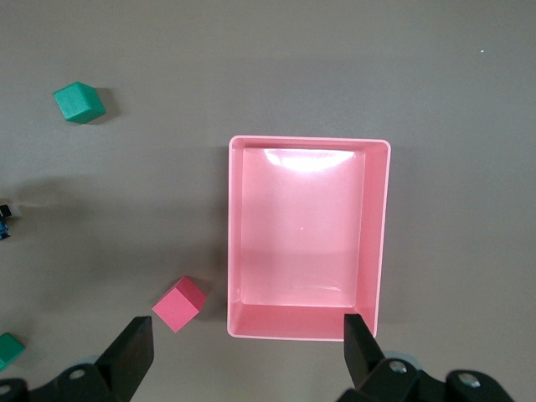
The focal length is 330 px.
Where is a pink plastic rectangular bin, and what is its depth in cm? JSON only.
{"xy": [307, 196], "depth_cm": 58.5}
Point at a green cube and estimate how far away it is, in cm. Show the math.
Location: (79, 102)
Opposite edges: (61, 112), (97, 94)
Apparent span = √((97 - 61)² + (112 - 94)²) = 40 px
True span ≈ 6.6 cm
Distance = focal length · true span / apparent span = 330 · 6.6 / 40 = 54.5 cm
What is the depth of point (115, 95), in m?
0.57
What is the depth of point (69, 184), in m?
0.60
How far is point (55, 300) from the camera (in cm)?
62.9
